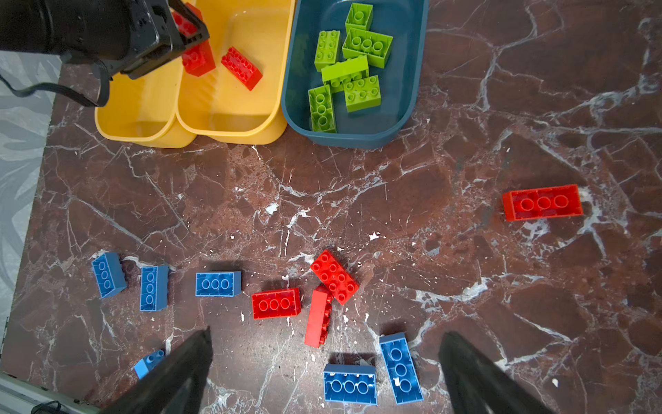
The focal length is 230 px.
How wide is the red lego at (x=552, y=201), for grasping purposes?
~3.1 cm.

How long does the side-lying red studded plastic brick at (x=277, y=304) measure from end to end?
~7.0 cm.

